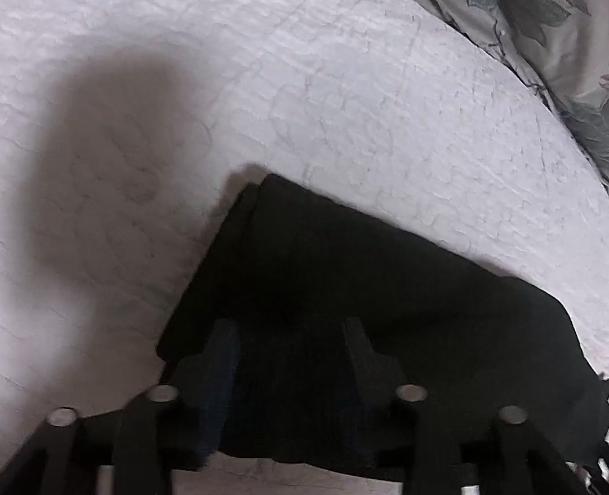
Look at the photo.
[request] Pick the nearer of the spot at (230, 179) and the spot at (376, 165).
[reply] spot at (230, 179)
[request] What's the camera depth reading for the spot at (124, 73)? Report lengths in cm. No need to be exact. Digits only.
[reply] 15
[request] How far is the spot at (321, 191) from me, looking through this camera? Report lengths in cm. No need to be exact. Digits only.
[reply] 19
